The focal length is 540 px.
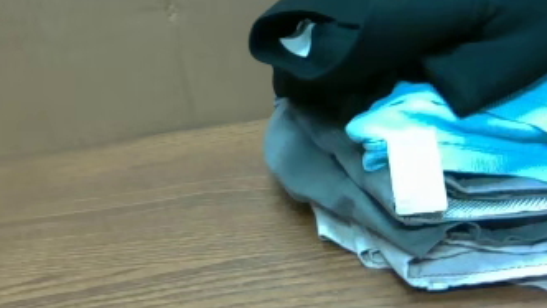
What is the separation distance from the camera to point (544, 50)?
1.089 feet

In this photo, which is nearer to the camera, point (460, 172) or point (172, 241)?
point (460, 172)

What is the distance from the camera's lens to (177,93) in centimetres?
62.6

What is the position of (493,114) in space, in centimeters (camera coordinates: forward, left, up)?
(33.6, -12.4, 2.3)

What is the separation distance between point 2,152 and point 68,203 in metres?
0.195

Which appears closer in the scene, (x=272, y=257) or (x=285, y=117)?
(x=272, y=257)

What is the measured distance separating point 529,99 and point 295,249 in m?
0.183

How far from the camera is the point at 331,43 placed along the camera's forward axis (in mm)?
371

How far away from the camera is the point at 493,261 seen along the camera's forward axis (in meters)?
0.349

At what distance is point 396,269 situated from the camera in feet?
1.186

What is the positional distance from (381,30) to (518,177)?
11.7 cm

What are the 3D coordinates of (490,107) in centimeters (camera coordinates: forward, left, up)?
(33.7, -12.3, 2.7)

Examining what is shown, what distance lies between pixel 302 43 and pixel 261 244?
15.7cm

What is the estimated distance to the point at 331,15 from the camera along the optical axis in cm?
38.0

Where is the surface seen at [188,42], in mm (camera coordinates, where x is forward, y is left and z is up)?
(598, 97, 127)

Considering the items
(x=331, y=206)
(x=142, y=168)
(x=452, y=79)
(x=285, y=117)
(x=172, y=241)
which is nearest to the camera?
(x=452, y=79)

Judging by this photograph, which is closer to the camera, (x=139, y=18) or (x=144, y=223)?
(x=144, y=223)

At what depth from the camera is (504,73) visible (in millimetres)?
330

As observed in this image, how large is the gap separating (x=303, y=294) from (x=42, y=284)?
212mm

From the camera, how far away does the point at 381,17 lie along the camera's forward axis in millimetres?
336

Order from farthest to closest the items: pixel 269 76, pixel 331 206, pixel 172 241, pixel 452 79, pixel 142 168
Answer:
pixel 269 76 > pixel 142 168 > pixel 172 241 > pixel 331 206 > pixel 452 79

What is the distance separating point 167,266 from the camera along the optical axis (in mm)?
414

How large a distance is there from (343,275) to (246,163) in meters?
0.198
